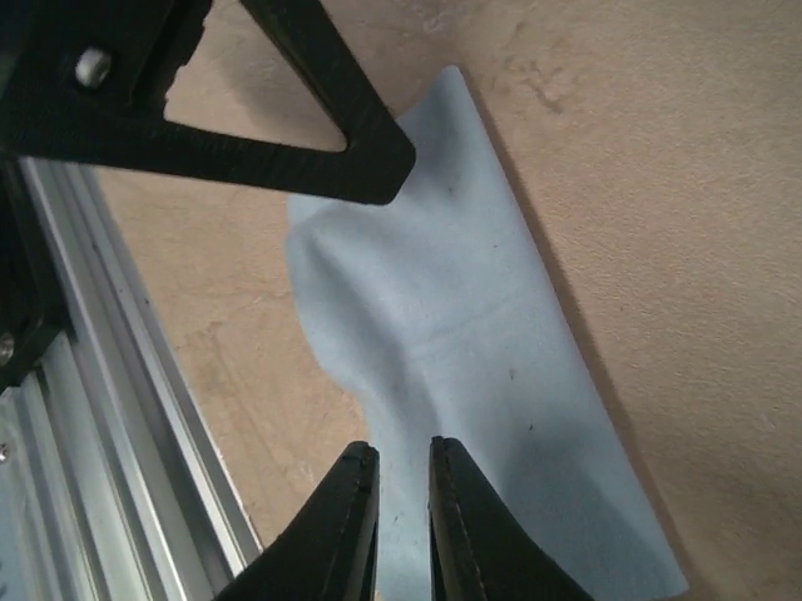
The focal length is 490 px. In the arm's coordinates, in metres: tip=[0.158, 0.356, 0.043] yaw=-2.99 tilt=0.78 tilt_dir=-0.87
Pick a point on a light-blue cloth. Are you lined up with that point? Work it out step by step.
Light-blue cloth: at (430, 312)
Where the gripper would land if lowered vertically: (467, 451)
Offset right in the image ~ -0.010 m
Offset up in the image ~ 0.036 m
Image right, in the arm's axes = (cos(yaw), sin(yaw)) = (cos(-2.99), sin(-2.99)) = (-0.989, -0.151)
Image up, in the arm's axes = (-sin(yaw), cos(yaw)) = (0.151, -0.989)
Move = offset right * image right + offset up * image up = -0.010 * (-0.989, -0.151) + 0.036 * (0.151, -0.989) = (0.015, -0.034) m
Goal = tip + move = (0.158, 0.356) + (0.015, -0.034) = (0.173, 0.322) m
Distance to move = sqrt(0.015**2 + (-0.034)**2) = 0.037 m
Lined up (within 0.02 m)? 0.037 >= 0.02, so no
